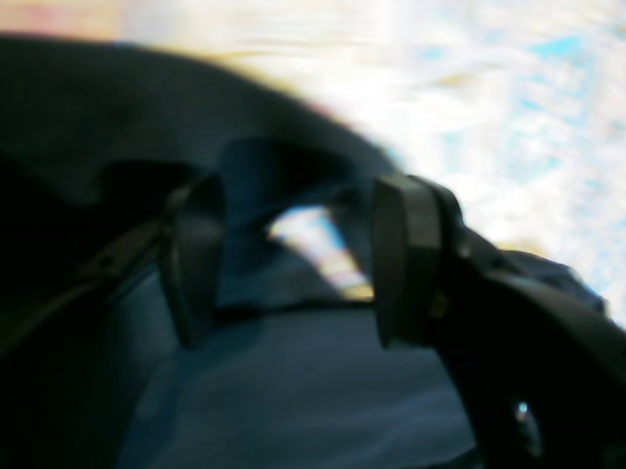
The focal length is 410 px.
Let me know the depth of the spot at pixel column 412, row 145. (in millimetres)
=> 187 mm, roughly.
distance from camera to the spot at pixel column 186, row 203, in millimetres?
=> Estimated at 92 mm.
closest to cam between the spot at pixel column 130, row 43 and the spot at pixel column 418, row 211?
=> The closer one is the spot at pixel column 418, row 211.
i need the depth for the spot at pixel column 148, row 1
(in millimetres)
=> Approximately 113 mm.
